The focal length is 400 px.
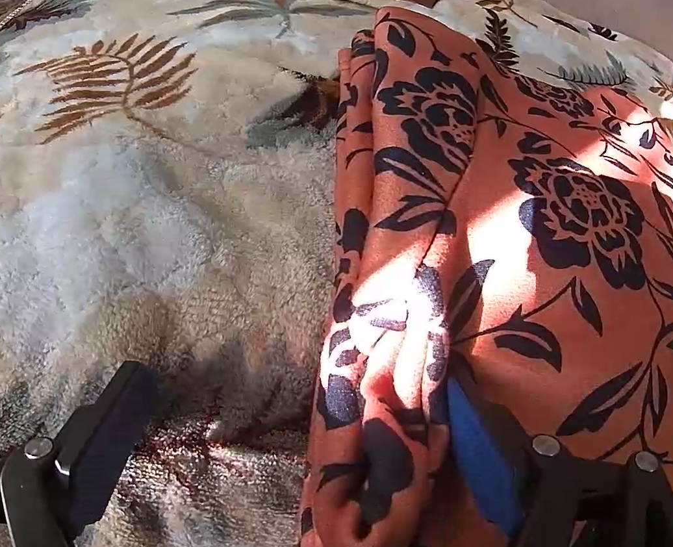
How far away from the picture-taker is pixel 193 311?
0.129 m

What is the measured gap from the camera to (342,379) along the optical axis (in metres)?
0.097

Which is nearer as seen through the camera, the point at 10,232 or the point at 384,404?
the point at 384,404

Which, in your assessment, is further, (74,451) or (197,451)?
(197,451)

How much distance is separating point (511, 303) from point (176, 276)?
0.373 ft

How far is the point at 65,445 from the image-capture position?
2.54 inches

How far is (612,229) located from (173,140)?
0.646 ft

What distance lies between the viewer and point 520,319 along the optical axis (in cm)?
11.5

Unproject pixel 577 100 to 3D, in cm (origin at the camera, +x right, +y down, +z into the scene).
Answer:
(16.9, -11.4, 21.8)

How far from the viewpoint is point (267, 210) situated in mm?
161

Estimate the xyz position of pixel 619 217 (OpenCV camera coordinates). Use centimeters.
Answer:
(12.4, -2.2, 14.0)

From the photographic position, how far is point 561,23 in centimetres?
43.3

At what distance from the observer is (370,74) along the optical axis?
167 millimetres

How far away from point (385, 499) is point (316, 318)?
74 millimetres

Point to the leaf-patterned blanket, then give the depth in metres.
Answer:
[59,214], 0.136 metres

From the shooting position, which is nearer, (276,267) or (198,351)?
(198,351)

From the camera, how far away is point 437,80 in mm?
155

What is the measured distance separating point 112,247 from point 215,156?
6.6 cm
